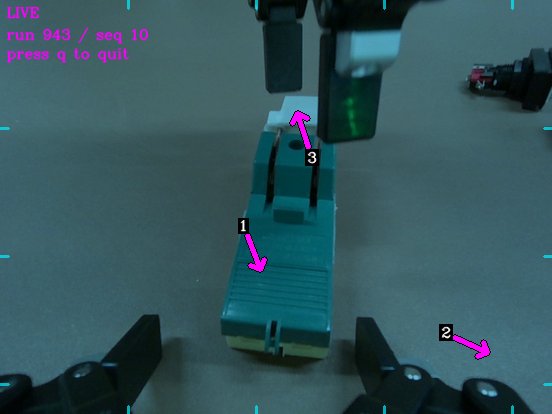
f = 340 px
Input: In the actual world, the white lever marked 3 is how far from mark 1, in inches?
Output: About 3.8 inches
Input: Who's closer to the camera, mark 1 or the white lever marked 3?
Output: Mark 1
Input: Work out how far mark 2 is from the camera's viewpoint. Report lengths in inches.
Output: About 5.9 inches
